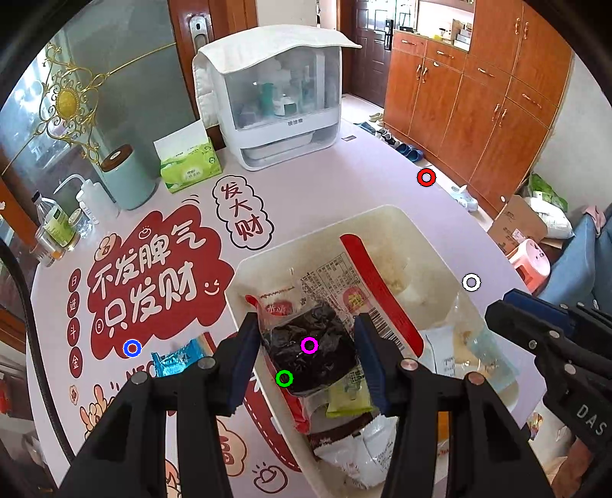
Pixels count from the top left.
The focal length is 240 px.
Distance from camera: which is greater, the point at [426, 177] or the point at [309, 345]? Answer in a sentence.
Of the point at [426, 177] and the point at [309, 345], the more remote from the camera is the point at [426, 177].

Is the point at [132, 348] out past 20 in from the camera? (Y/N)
N

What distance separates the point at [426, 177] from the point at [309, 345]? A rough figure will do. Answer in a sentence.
A string stretched from the point at [426, 177] to the point at [309, 345] would measure 20 in.

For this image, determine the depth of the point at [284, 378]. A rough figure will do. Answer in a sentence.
The photo places the point at [284, 378] at a depth of 4 in.

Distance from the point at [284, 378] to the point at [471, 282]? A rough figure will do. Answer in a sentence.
The segment joining the point at [471, 282] and the point at [284, 378] has a length of 15 in.

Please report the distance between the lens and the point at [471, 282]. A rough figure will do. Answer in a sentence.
From the viewpoint of this photo, the point at [471, 282] is 13 in away.

